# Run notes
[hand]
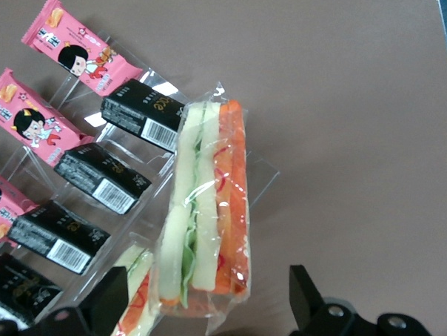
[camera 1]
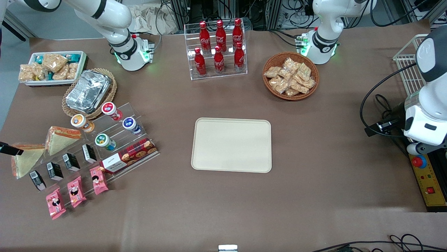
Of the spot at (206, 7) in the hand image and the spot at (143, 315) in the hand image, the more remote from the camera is the spot at (206, 7) in the hand image.
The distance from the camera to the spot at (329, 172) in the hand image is 403 millimeters.
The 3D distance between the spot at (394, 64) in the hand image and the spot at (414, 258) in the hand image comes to 293 millimeters.
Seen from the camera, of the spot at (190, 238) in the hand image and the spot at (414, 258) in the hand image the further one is the spot at (414, 258) in the hand image.
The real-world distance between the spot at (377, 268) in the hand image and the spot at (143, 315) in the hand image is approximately 368 millimeters.
